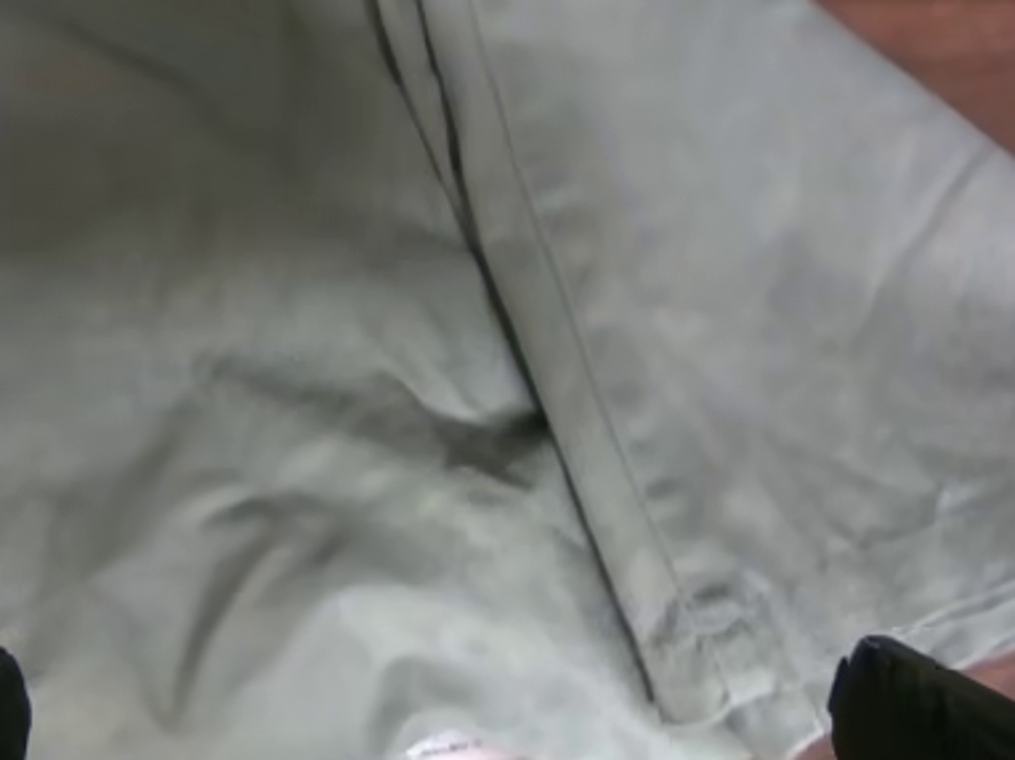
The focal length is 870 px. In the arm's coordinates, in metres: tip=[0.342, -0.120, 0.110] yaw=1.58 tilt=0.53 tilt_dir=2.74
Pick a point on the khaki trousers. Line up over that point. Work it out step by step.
Khaki trousers: pixel (240, 304)
Spot straight below the gripper: (332, 560)
Offset right in the image ≈ -0.020 m
Offset up in the image ≈ 0.053 m
Image right, in the arm's axes = (cos(yaw), sin(yaw)) = (cos(1.58), sin(1.58)) = (-0.009, 1.000)
Image up, in the arm's axes = (-sin(yaw), cos(yaw)) = (-1.000, -0.009)
Move = offset right × image right + offset up × image up = -0.020 × (-0.009, 1.000) + 0.053 × (-1.000, -0.009) = (-0.053, -0.020) m
Goal = tip + move = (0.342, -0.120) + (-0.053, -0.020) = (0.289, -0.140) m
Length of the move = √((-0.053)² + (-0.020)²) = 0.057 m
Already lined up (within 0.02 m)? 0.057 ≥ 0.02, so no
